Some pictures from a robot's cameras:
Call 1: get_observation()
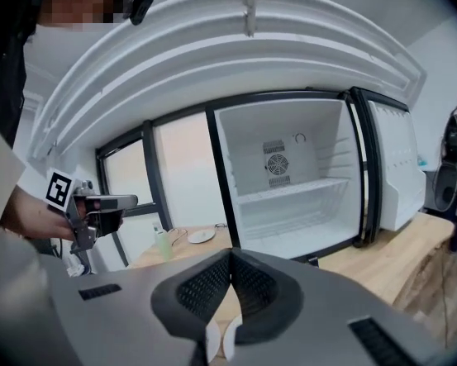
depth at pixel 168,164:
117.1 cm
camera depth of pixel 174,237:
69.4 cm
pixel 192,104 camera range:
104.3 cm
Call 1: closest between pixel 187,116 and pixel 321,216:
pixel 321,216
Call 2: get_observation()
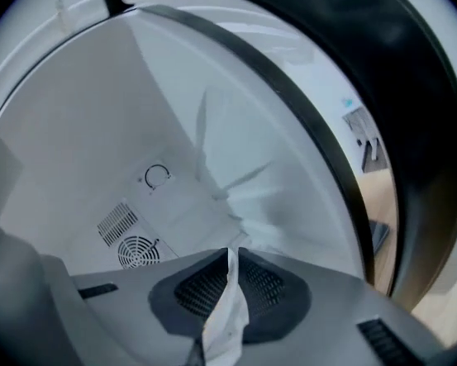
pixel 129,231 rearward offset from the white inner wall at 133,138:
3.4 cm
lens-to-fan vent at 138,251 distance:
17.9 cm
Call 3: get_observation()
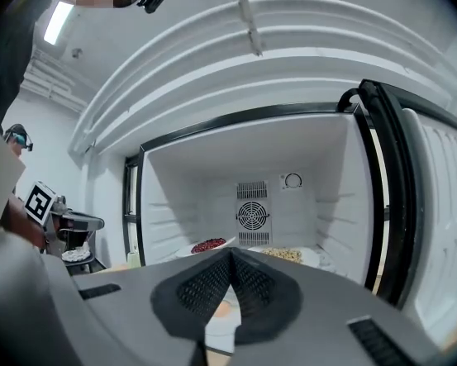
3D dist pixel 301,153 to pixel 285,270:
24.3 cm
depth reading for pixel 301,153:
23.8 cm
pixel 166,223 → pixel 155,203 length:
5.6 cm
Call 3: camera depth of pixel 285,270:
6.2 cm
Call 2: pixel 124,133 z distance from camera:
13.0 cm
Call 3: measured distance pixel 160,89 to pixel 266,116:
113.3 cm
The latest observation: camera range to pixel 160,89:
83.1 cm
